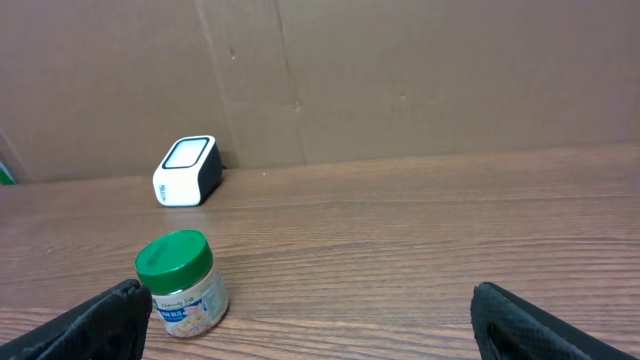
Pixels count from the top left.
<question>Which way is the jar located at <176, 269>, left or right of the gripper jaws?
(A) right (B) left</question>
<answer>(B)</answer>
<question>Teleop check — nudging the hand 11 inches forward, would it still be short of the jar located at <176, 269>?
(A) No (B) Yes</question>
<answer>(A)</answer>
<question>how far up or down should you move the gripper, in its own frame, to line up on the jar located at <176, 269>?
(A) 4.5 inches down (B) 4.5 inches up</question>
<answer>(A)</answer>
